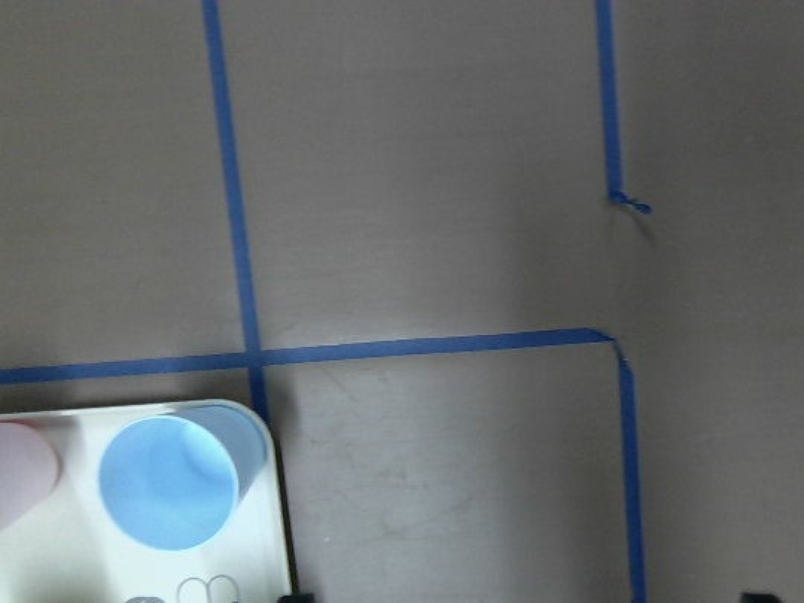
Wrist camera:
Checking: how far is the cup at <176, 472> from my camera right now?
A) 32.4 inches
B) 17.3 inches
B)
In the real world, how wide is the cup at <176, 472>?
A) 3.3 inches
B) 1.7 inches
A)
